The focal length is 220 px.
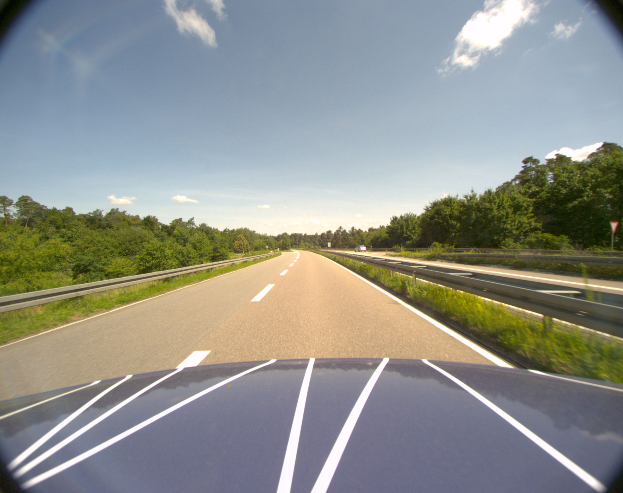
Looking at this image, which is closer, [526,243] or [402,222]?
[526,243]

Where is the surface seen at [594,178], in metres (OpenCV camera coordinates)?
(30.14, -7.52, 23.45)

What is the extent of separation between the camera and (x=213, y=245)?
5238cm

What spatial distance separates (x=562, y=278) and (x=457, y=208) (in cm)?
2715

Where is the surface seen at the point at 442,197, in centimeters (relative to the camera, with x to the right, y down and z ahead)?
(2078, -815, 3507)

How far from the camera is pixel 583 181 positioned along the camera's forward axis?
76.2 feet

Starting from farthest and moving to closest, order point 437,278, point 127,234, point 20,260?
point 127,234 > point 20,260 > point 437,278

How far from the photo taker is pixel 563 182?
24629 mm

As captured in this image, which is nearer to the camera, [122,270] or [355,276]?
[355,276]

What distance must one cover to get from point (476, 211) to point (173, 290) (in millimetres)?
33297

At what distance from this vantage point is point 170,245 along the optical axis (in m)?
38.9

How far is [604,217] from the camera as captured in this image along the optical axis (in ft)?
71.4

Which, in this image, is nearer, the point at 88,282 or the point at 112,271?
the point at 112,271

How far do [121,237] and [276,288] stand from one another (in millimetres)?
52398

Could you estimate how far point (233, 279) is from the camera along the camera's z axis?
12.5 meters

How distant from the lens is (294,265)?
19.8 metres

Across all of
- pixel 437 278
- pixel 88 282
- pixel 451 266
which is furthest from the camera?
pixel 88 282

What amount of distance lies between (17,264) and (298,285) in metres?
31.8

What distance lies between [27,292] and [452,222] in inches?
2190

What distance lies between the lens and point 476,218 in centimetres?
2637

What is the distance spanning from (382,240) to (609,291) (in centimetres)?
4813

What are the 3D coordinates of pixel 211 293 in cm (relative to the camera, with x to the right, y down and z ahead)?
(-399, 175, 858)

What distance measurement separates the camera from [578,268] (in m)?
8.32
